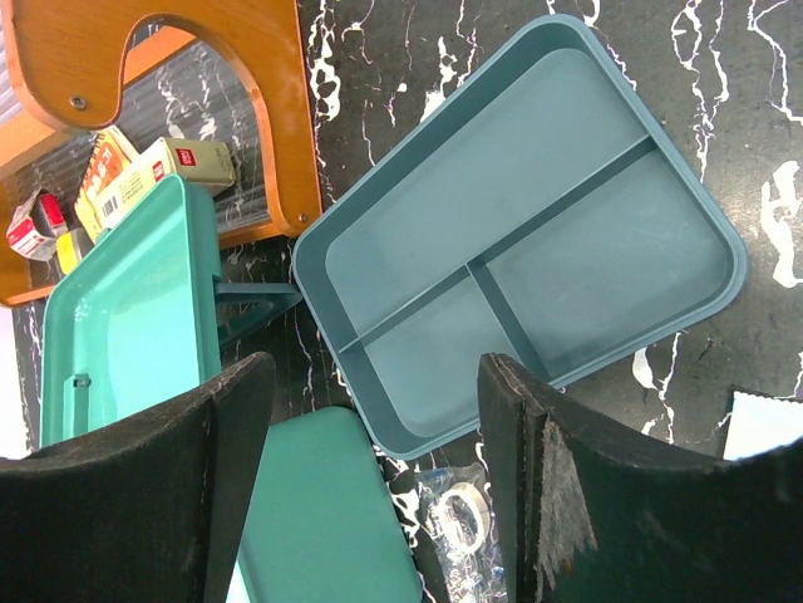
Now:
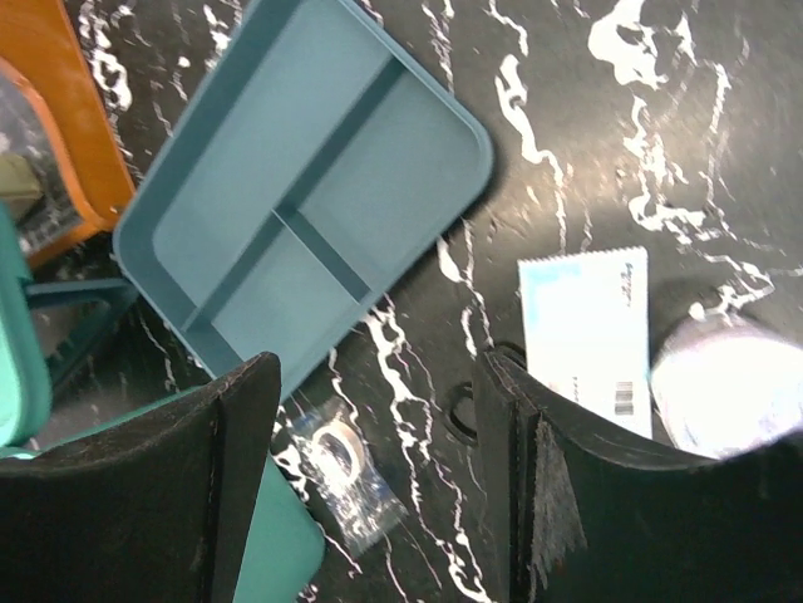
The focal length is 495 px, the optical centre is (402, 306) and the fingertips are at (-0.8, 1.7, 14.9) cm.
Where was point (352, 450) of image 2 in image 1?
[480, 521]
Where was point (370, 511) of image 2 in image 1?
[484, 590]
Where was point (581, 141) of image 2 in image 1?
out of view
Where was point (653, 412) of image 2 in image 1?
out of view
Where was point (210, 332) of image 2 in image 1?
[361, 357]
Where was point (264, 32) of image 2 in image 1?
[501, 77]
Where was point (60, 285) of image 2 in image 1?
[243, 286]
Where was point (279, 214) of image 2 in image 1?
[469, 267]
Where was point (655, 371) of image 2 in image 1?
out of view
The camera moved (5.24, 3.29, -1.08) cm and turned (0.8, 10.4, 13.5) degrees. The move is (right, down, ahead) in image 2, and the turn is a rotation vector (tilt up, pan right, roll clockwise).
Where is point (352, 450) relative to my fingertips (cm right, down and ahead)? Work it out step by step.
In image 1: (480, 521)
Lens distortion: small
With the camera's turn undone = (480, 521) rotated by (-0.8, -10.4, -13.5) degrees = (438, 511)
Shift in x = 438 - 352 = 86 px
Pixels from centre = 438 - 402 = 36 px
Depth = (focal length * move right - pixels from centre * move ahead) / shift = (495 * 5.24 - 36 * (-1.08)) / 86 = (2593.8 - (-38.88)) / 86 = 2632.68 / 86 = 30.6 cm
Right of the camera = (x - centre x) * depth / focal length = (352 - 402) * 30.6 / 495 = -3.1 cm
Down from the camera = (y - centre y) * depth / focal length = (450 - 306) * 30.6 / 495 = 8.9 cm
Offset = (right, down, depth) - fingertips = (-3.1, 8.9, 30.6) - (-0.8, 1.7, 14.9) = (-2.3, 7.2, 15.7) cm
If I closed now, would that point be between the fingertips? no
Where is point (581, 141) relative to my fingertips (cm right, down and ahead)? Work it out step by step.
In image 1: out of view, so can't triangulate
Depth: about 23.6 cm
Right of the camera = (x - centre x) * depth / focal length = (581 - 402) * 23.6 / 495 = 8.5 cm
Down from the camera = (y - centre y) * depth / focal length = (141 - 306) * 23.6 / 495 = -7.9 cm
Offset = (right, down, depth) - fingertips = (8.5, -7.9, 23.6) - (-0.8, 1.7, 14.9) = (9.3, -9.6, 8.7) cm
If I closed now, would that point be between the fingertips? no
